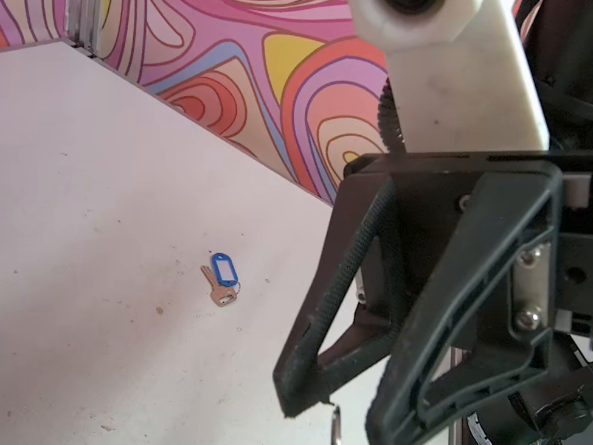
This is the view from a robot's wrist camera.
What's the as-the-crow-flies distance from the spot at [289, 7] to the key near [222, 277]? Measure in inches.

I get 15.3 in.

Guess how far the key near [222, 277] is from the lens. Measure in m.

0.455 m from the camera.

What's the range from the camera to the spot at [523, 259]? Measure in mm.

It's 118 mm away.

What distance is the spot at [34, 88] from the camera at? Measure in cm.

Maybe 57.4 cm.

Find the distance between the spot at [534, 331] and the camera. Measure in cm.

It's roughly 12.2 cm from the lens.

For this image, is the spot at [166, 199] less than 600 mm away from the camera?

yes

